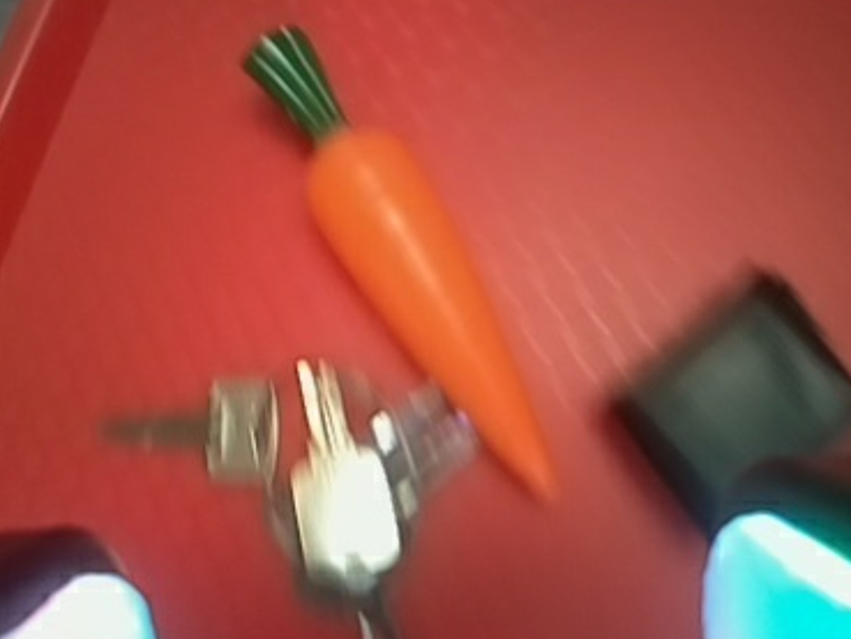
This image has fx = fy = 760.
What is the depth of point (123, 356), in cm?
20.3
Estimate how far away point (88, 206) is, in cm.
21.1
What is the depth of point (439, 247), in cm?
18.7
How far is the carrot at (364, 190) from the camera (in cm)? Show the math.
Real span ≈ 13.6 cm
Opposite edges: (262, 37), (553, 473)
Apparent span = √((553 - 262)² + (473 - 37)²) = 524 px
Depth = focal length × real span / apparent span = 760 × 13.6 / 524 = 19.7 cm
